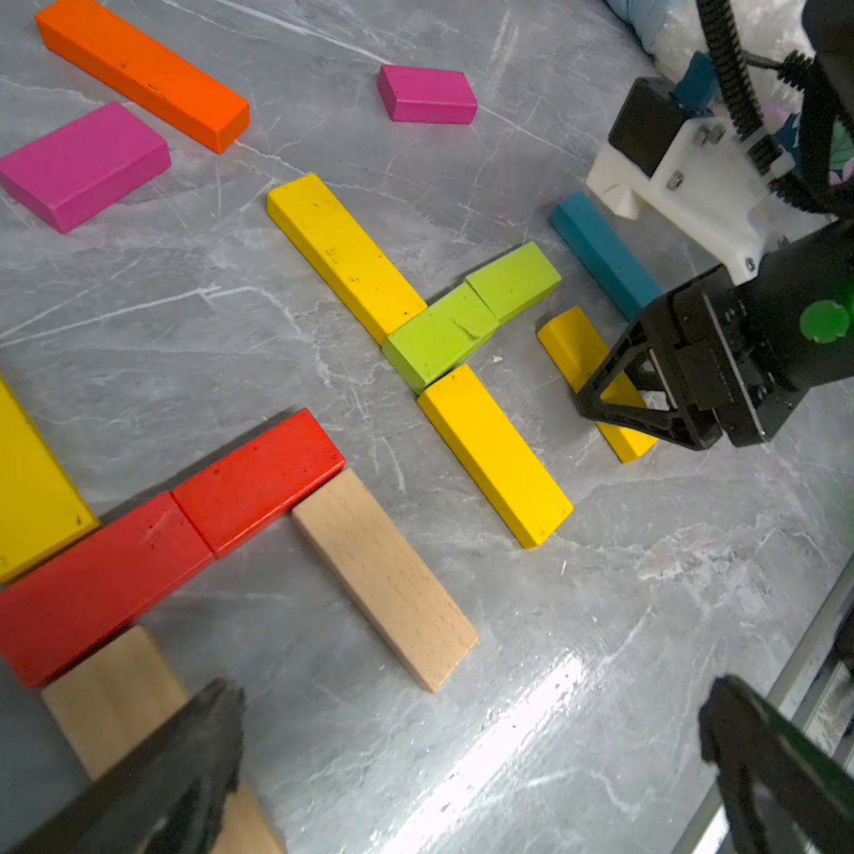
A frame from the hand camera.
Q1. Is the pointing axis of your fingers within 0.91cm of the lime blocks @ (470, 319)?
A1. No.

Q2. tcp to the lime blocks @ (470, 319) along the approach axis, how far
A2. 19.4cm along the approach axis.

